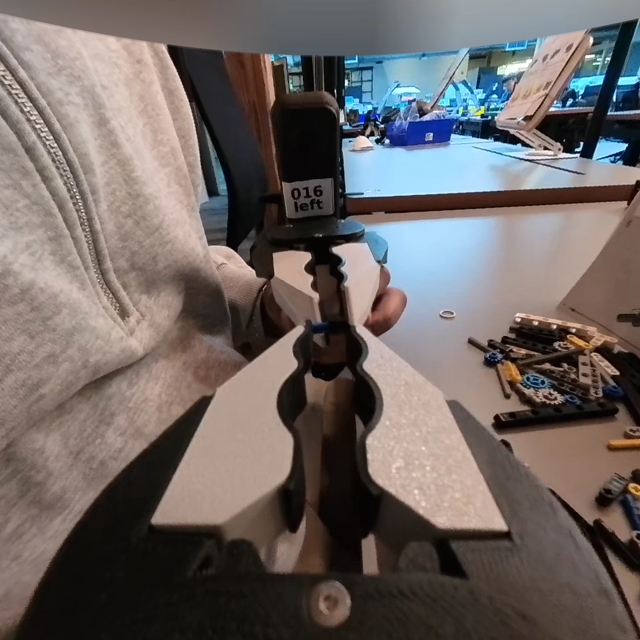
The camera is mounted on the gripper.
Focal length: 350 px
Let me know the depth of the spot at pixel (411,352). 331 mm
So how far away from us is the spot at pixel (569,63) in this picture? 1054 mm
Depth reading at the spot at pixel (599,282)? 350 mm
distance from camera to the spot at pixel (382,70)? 5210 mm
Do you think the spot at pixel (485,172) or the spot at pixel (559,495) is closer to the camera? the spot at pixel (559,495)
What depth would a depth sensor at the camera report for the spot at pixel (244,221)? 1202 mm
